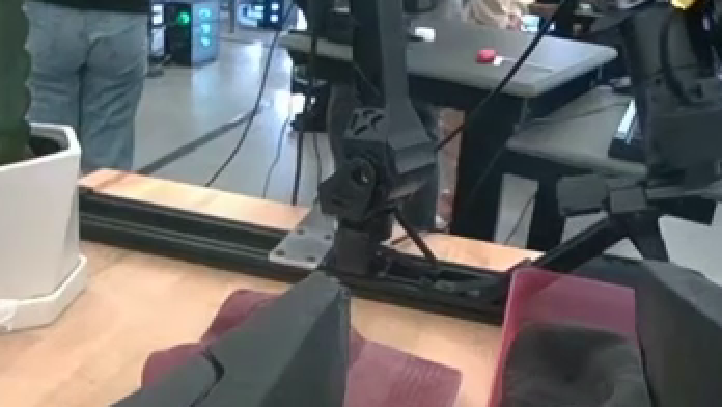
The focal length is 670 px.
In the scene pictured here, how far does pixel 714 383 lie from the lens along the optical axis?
0.262 feet

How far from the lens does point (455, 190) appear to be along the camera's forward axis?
1048 millimetres

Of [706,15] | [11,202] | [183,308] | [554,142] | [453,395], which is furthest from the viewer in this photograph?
[554,142]

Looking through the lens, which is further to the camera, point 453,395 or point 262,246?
point 262,246

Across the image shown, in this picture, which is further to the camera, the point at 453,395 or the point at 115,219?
the point at 115,219

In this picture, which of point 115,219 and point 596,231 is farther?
point 115,219

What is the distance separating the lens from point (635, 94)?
0.429 m

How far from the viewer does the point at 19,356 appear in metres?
0.548

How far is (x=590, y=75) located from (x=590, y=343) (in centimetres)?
76.7

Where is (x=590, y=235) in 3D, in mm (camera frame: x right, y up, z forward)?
(205, -29, 584)

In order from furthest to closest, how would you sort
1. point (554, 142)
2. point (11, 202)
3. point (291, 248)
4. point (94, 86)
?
point (94, 86) → point (554, 142) → point (291, 248) → point (11, 202)

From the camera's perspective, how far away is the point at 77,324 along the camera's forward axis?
59.2cm

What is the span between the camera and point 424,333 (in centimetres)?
61.9

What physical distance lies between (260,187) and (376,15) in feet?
8.840

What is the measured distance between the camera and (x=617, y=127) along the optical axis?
110.9cm

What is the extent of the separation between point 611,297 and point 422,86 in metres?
0.531

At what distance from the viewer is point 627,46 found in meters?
0.427

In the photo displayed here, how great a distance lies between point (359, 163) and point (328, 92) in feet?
2.116

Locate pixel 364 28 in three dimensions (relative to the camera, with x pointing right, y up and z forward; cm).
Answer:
(0.4, 15.5, 58.8)

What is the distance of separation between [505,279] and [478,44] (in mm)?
705

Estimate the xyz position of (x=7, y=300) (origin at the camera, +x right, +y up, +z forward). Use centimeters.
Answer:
(-28.0, -7.6, 56.7)

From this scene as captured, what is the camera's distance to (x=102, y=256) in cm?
70.7

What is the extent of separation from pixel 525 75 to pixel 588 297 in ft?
1.685
